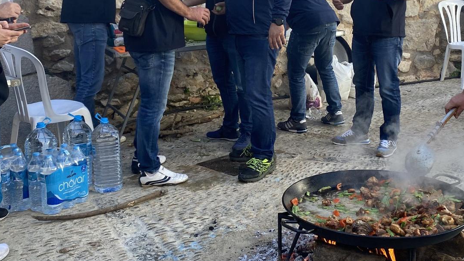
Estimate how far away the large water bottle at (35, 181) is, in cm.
425.4
